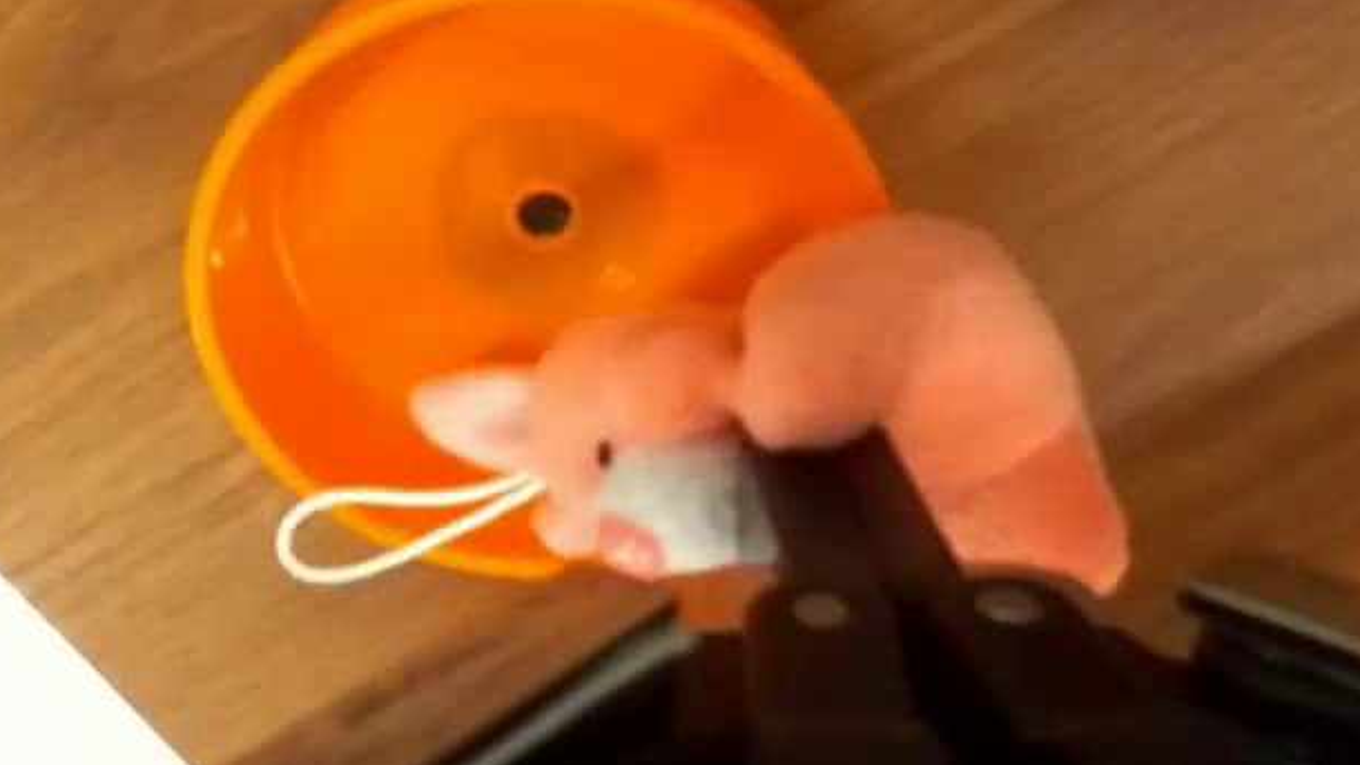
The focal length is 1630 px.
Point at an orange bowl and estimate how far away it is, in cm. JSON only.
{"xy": [460, 68], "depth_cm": 21.2}
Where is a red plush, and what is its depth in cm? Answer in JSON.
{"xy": [937, 349], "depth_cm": 16.6}
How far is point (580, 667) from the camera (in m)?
0.12
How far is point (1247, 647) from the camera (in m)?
0.12
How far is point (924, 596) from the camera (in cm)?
13.0
